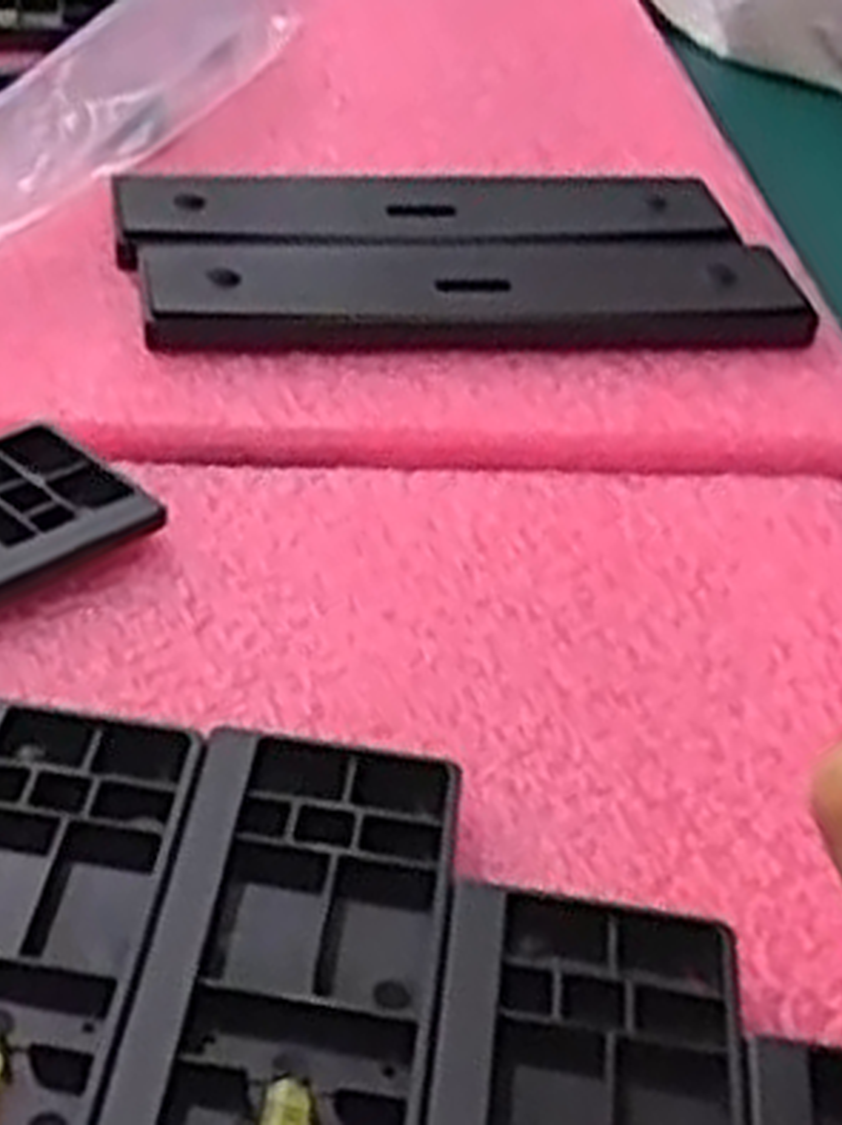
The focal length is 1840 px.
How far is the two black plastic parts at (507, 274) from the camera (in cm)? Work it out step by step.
Opposite edges: (118, 261), (785, 265)
Actual size ≈ 16.6 cm
Apparent size = √((785 − 118)² + (265 − 261)²) = 667 px
Distance = focal length × actual size ÷ apparent size = 1840 × 16.6 ÷ 667 = 45.8 cm
